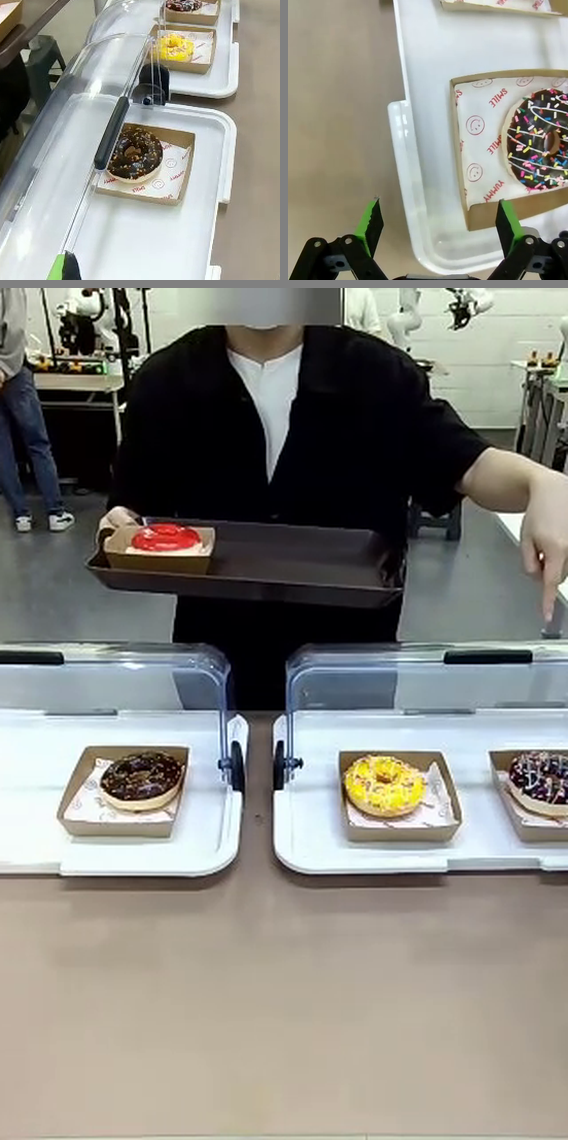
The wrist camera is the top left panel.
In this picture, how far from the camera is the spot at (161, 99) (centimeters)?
62.2
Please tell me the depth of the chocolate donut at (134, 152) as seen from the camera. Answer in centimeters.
56.4
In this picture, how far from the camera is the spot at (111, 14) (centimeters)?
59.3
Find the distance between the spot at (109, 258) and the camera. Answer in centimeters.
48.0
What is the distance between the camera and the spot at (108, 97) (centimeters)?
46.3
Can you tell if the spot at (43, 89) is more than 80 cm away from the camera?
Yes.
